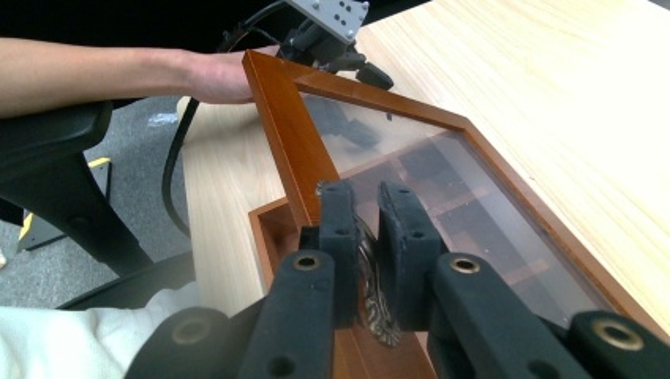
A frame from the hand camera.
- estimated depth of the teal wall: Not in the image.
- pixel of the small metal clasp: (373, 311)
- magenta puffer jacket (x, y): Not in frame.
